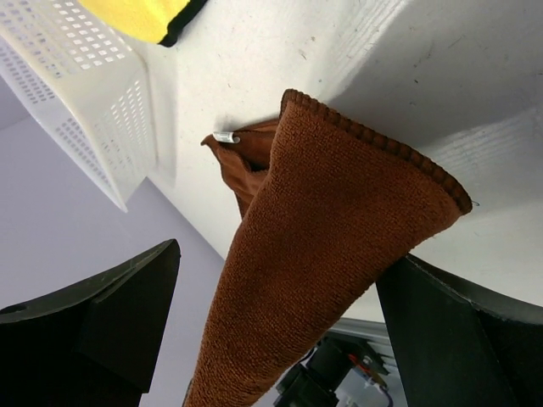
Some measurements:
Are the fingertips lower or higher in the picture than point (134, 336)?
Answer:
higher
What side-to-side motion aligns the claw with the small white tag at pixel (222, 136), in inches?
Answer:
left by 2.1
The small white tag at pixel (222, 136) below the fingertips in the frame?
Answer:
no
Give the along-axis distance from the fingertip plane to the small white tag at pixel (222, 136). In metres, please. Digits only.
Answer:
0.180
